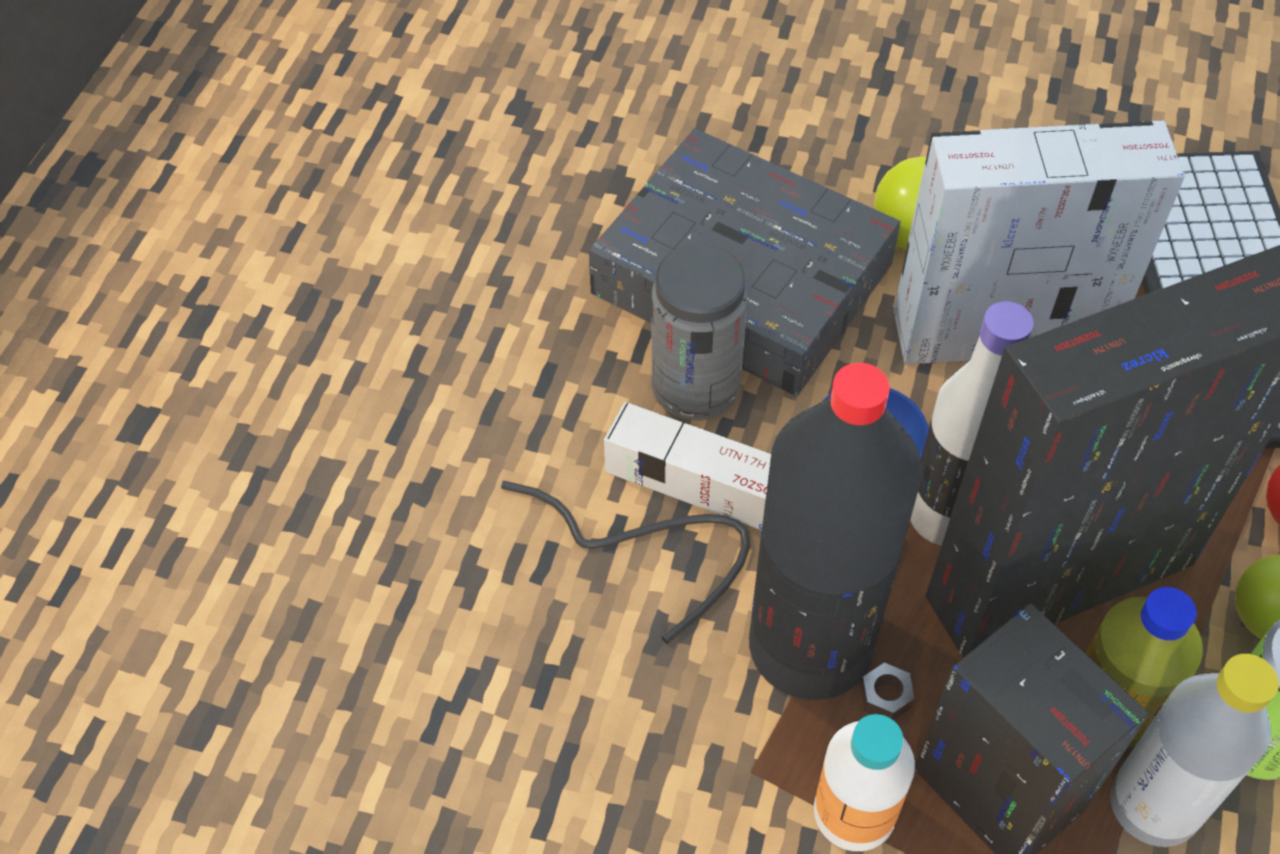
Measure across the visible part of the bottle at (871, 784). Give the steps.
Actual span ≈ 5.2 cm
Opposite edges: (823, 768), (905, 796)
Span in pixels = √((905 − 823)² + (796 − 768)²) = 87 px
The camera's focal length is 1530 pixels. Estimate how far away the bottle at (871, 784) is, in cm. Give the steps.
Depth = focal length × actual span / span in pixels = 1530 × 5.2 / 87 = 91.4 cm
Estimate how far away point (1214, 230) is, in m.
1.27
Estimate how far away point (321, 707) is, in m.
1.06
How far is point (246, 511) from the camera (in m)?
1.15
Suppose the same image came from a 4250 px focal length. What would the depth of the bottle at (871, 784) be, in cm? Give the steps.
Depth = focal length × actual span / span in pixels = 4250 × 5.2 / 87 = 254.0 cm
